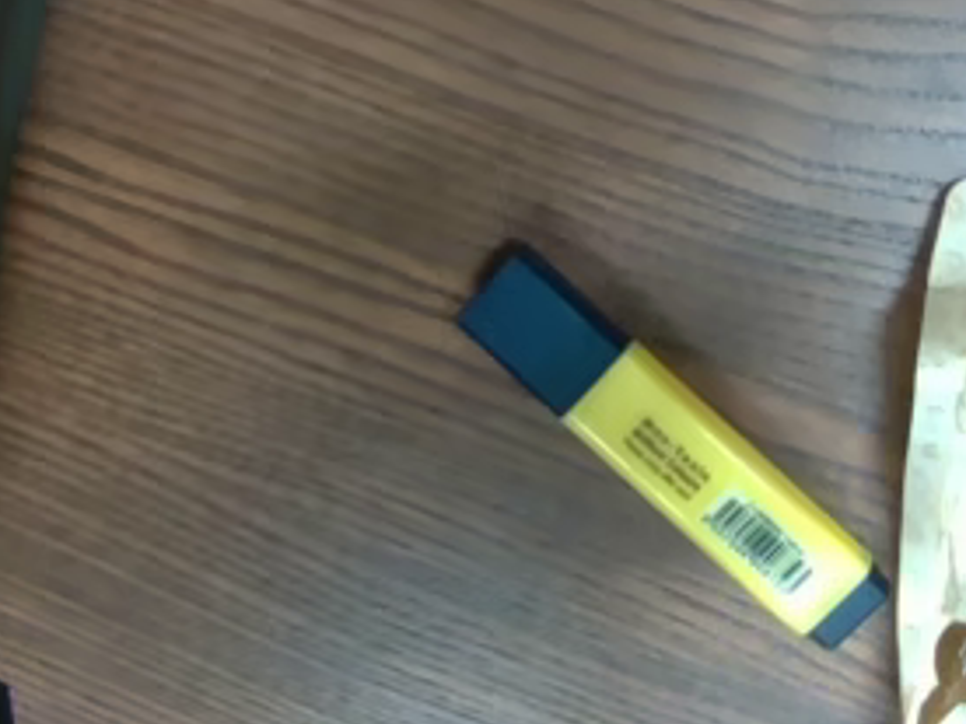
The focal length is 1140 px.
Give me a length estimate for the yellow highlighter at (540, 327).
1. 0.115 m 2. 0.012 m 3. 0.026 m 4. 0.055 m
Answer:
1
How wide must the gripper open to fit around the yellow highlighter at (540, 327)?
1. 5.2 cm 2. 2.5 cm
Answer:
2
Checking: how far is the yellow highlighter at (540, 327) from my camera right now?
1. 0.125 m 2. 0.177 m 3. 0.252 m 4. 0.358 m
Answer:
3
